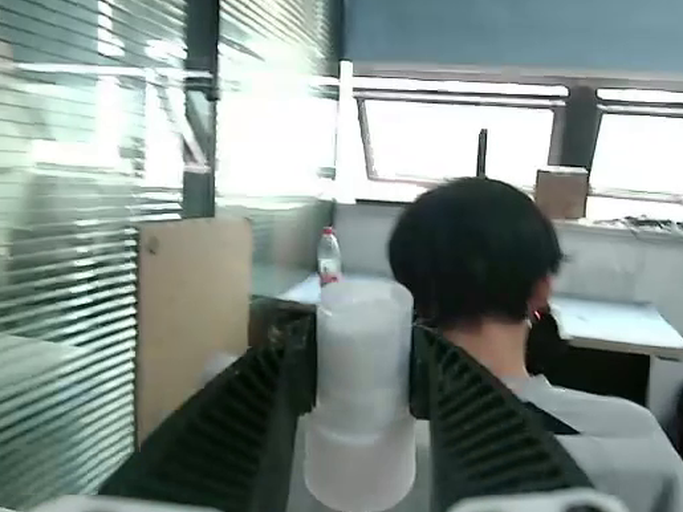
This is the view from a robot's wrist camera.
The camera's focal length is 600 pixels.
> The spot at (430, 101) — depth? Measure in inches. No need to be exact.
71in
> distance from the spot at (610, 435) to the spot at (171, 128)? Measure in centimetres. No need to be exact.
90cm
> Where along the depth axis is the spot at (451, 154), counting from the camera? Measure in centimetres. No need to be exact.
183cm
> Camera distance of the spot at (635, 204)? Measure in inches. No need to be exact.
65in
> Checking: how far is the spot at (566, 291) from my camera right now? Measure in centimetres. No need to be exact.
168cm
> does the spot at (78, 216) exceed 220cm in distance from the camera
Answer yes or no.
no
